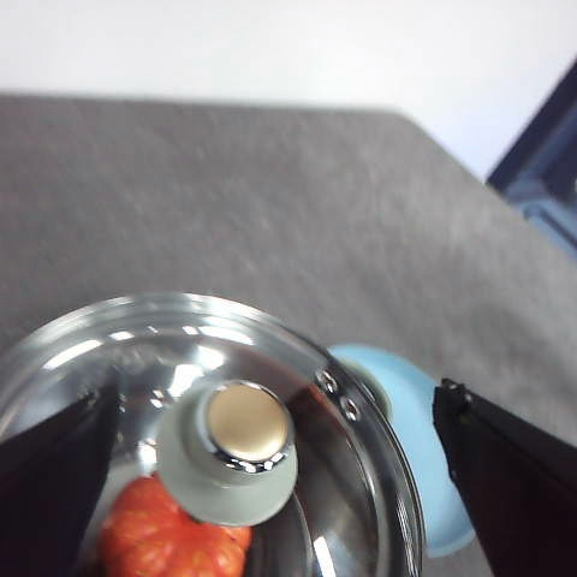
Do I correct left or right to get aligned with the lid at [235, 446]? Left
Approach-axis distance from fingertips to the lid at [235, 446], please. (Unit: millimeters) Around 90 mm
